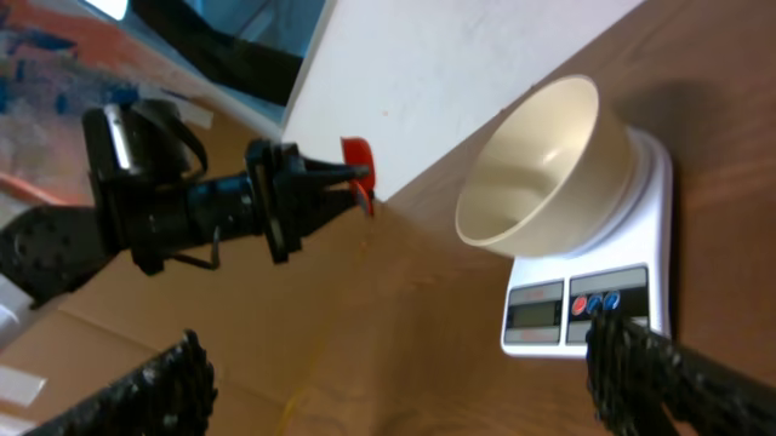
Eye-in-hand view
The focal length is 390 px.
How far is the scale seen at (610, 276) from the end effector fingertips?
The distance separating the scale seen at (610, 276) from the fingertips is 257 mm.
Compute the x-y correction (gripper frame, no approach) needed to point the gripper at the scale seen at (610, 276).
In the end effector's frame, pointing the fingers straight at the scale seen at (610, 276) calls for a shift of 166 mm right and 90 mm down.
